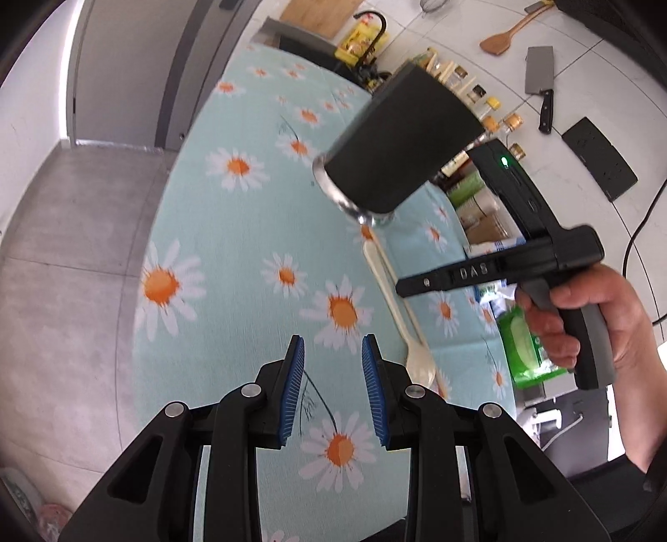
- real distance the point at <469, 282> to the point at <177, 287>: 188 mm
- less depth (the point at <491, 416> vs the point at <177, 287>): the point at <491, 416>
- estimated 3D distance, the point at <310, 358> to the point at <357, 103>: 595 mm
